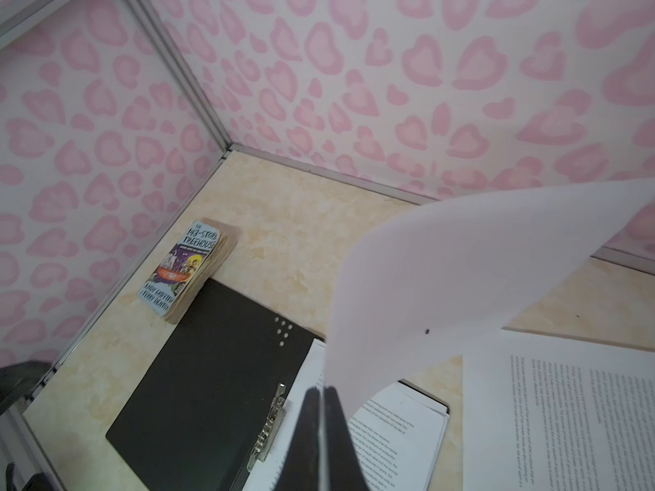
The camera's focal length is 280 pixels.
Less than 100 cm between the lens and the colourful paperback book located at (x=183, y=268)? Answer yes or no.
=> Yes
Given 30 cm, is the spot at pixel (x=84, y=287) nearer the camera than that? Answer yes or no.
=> No
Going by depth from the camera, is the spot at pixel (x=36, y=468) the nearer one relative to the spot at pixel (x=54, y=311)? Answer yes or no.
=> Yes
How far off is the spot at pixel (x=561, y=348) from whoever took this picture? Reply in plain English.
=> Estimated at 39.2 cm.
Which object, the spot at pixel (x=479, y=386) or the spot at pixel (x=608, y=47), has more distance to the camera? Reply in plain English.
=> The spot at pixel (x=479, y=386) is further away.
